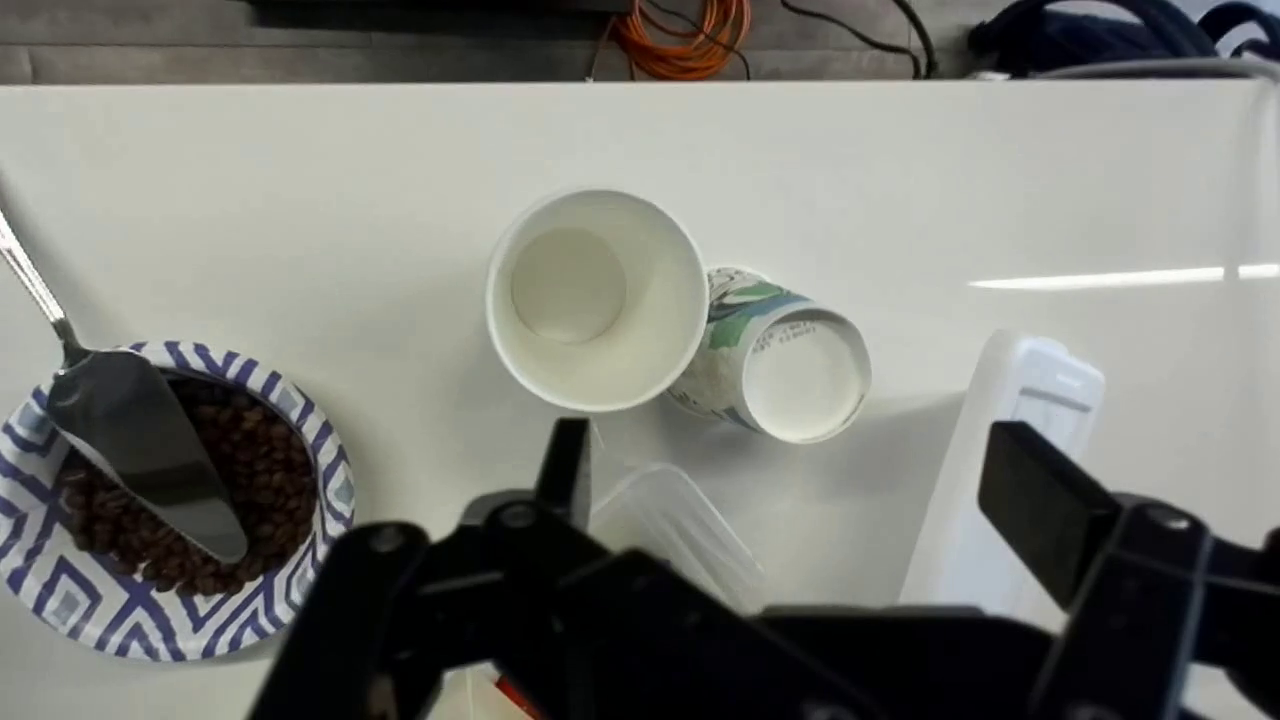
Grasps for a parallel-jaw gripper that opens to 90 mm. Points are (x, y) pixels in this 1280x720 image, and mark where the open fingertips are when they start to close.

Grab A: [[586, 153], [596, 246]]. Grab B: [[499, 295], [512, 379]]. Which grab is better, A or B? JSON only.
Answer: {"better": "A", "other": "finger_hits_object"}

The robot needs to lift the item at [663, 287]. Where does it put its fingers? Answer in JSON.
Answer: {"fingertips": [[475, 358], [568, 162]]}

